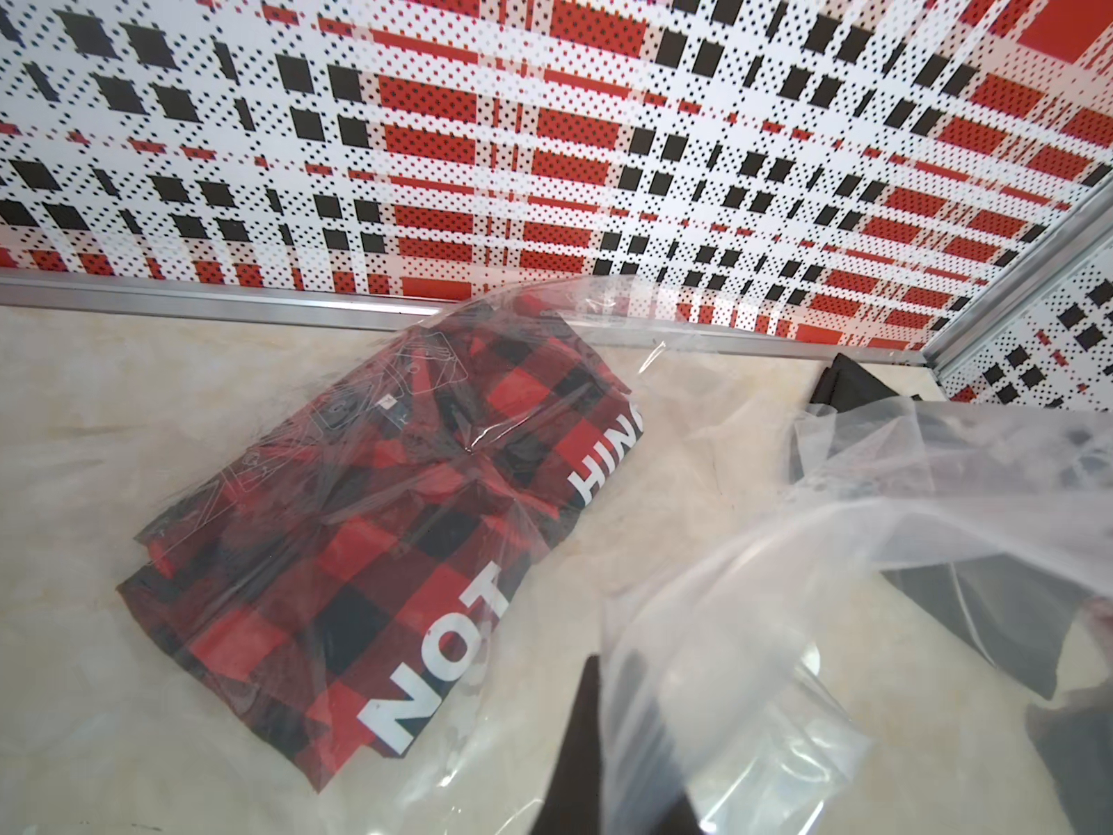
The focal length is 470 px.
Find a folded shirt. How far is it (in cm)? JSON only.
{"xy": [384, 534], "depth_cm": 31.7}
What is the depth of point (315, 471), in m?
0.34
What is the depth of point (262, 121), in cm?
34.3
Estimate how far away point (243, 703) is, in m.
0.26
